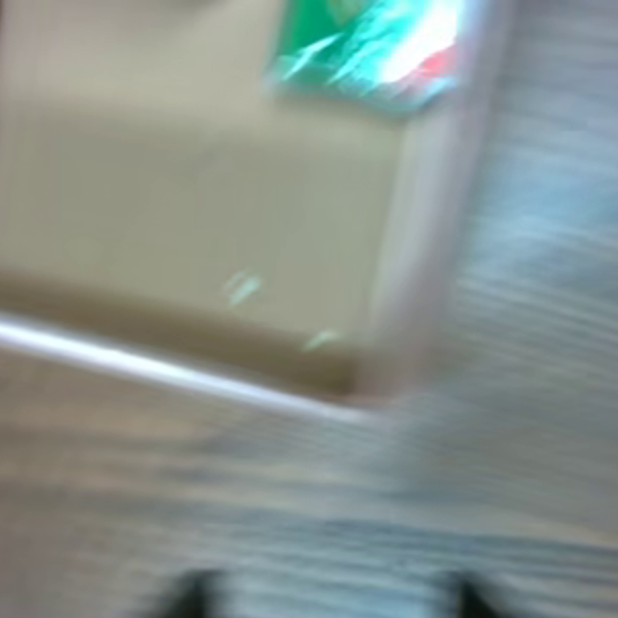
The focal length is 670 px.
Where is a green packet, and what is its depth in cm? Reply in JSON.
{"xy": [363, 50], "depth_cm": 19.5}
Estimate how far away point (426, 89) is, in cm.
19.4
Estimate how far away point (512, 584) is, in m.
0.228
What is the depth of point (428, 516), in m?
0.232
